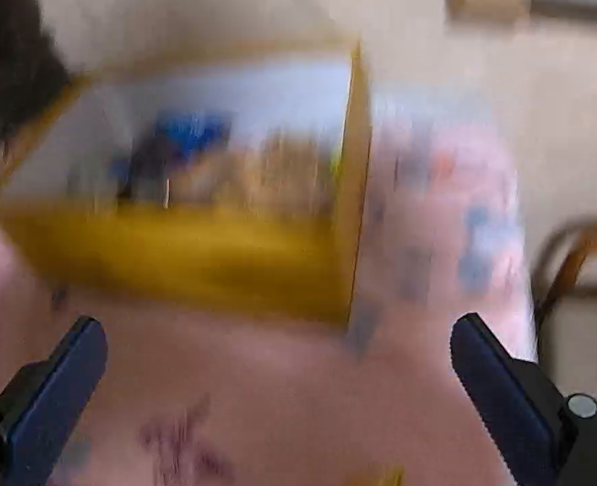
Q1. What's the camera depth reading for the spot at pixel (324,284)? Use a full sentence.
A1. The spot at pixel (324,284) has a depth from the camera of 25.9 centimetres.

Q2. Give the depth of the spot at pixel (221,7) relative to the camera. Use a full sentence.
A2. Seen from the camera, the spot at pixel (221,7) lies at a depth of 44.4 centimetres.

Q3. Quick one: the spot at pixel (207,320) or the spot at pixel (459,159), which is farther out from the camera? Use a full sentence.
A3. In this photo, of the spot at pixel (459,159) and the spot at pixel (207,320), the more distant one is the spot at pixel (459,159).

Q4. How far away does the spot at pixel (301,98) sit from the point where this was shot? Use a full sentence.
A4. Judging by eye, the spot at pixel (301,98) is 40.7 centimetres from the camera.

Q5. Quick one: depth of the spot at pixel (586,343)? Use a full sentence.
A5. The depth of the spot at pixel (586,343) is 49.4 centimetres.

